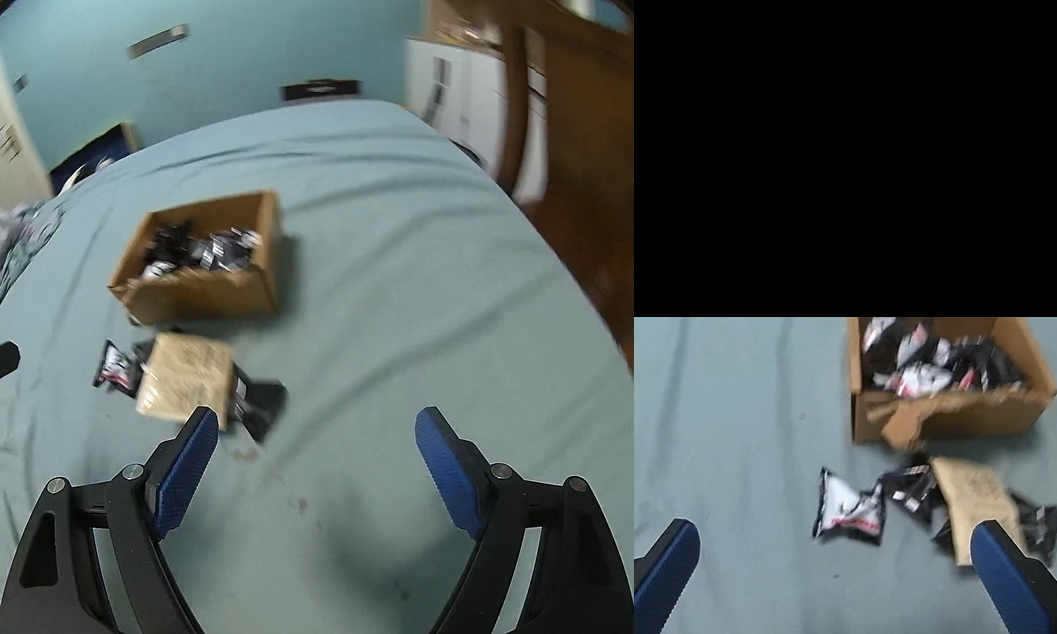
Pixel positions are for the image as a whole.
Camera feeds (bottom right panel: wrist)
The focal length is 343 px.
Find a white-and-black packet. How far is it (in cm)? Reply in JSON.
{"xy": [848, 509], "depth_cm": 24.7}
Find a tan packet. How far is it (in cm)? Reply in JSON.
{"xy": [979, 494], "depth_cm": 24.5}
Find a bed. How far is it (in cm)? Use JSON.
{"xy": [707, 355], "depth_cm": 37.3}
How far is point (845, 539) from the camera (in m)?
0.26
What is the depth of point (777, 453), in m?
0.30
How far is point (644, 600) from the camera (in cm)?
6.8
